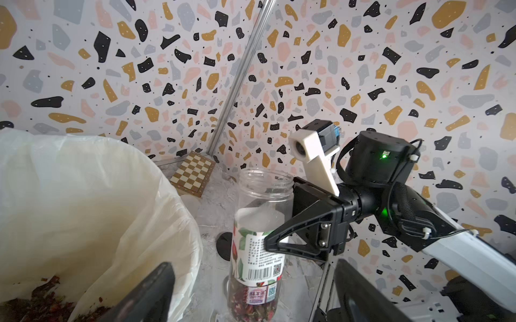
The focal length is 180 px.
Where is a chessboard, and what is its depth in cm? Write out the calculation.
Position in the image: (193, 174)
Opposite edges: (178, 167), (208, 181)
Size in the image = sqrt((208 - 178)^2 + (181 - 167)^2) = 33 px
Real size: about 12.3 cm
Depth = focal length * real size / size in the image = 180 * 12.3 / 33 = 67.1 cm
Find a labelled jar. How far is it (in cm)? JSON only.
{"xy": [259, 200], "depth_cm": 20.2}
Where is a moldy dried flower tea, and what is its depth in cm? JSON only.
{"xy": [251, 304], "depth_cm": 20.1}
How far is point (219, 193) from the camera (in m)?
0.736
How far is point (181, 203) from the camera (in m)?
0.248
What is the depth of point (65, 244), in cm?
30.6
